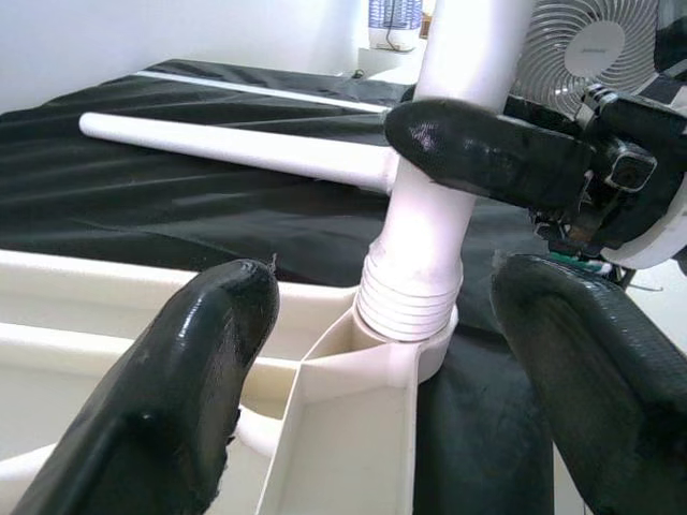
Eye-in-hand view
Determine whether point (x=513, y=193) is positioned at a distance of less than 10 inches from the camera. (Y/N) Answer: Y.
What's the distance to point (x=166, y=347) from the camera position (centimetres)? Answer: About 6.4 centimetres.
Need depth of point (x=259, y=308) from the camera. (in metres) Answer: About 0.088 metres.
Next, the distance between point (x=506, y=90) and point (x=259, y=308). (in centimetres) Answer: About 12.5 centimetres.
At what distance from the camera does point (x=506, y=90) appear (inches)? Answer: About 6.2 inches.
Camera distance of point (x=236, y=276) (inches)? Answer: About 3.3 inches.
